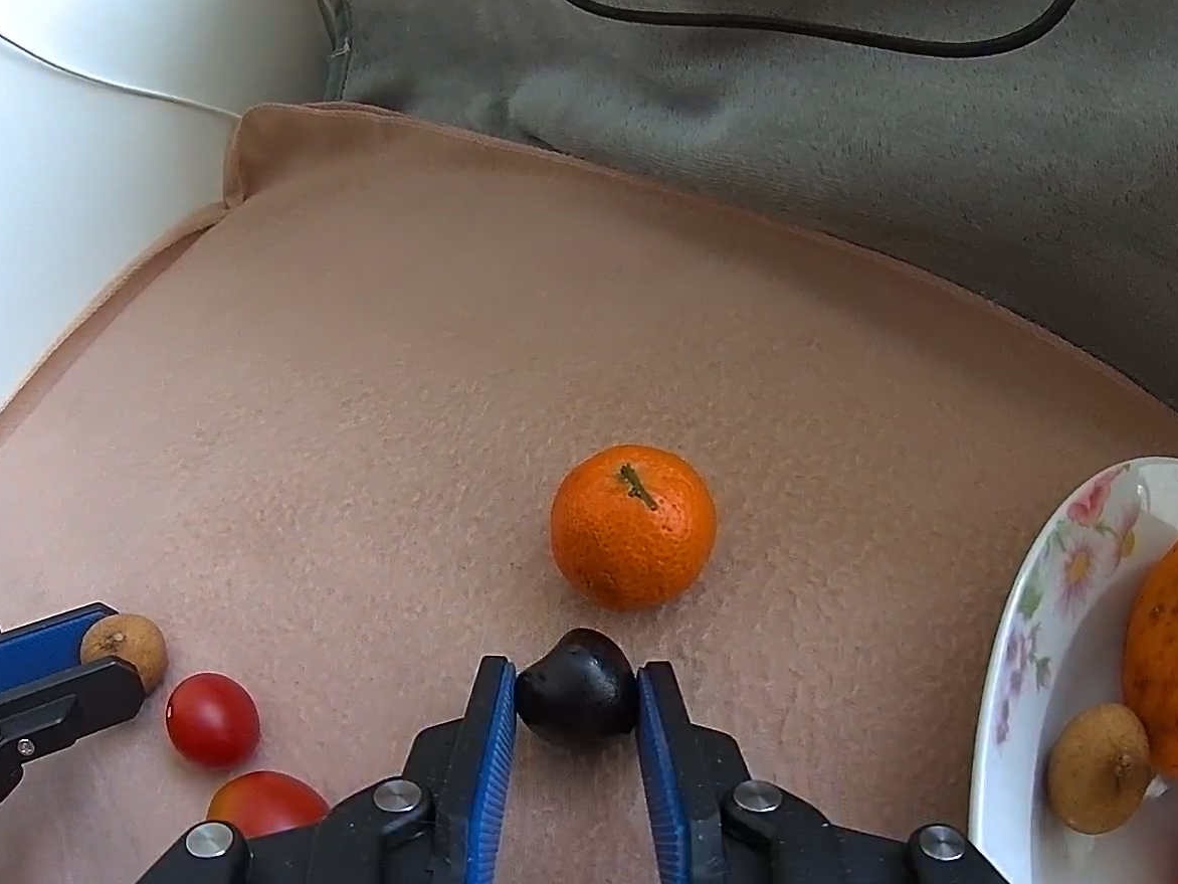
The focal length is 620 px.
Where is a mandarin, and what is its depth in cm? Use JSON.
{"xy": [631, 528], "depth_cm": 12.4}
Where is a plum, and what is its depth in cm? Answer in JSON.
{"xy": [576, 687], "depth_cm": 11.4}
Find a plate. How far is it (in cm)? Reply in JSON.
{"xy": [1056, 692], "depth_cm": 10.1}
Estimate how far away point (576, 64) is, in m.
0.198
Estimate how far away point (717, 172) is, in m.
0.181
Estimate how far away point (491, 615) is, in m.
0.147
